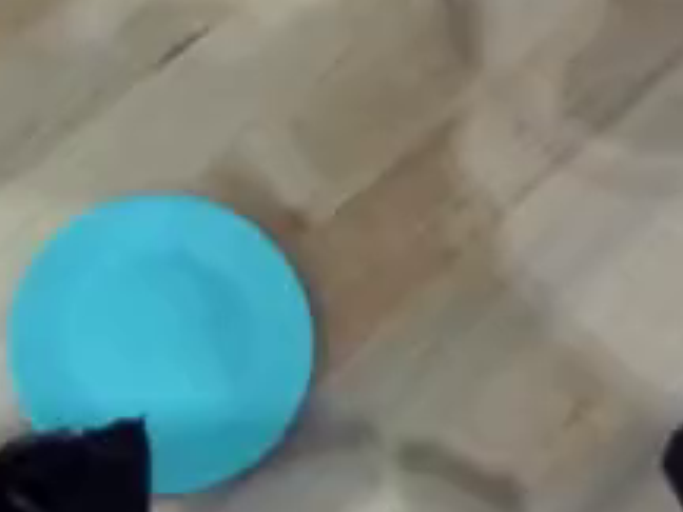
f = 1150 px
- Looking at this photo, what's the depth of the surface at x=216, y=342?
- 43.4 cm.
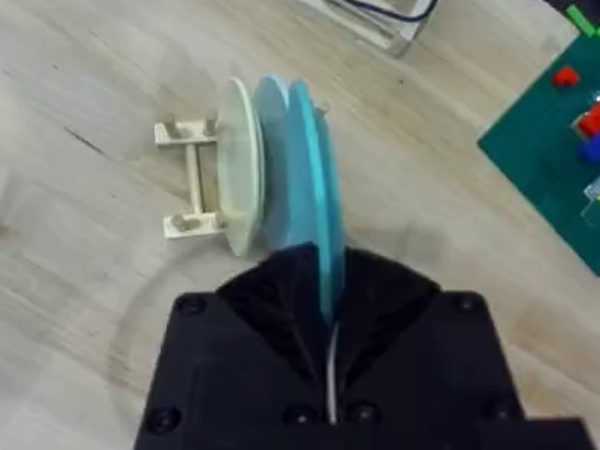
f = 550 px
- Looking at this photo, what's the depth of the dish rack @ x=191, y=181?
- 40.9 cm.
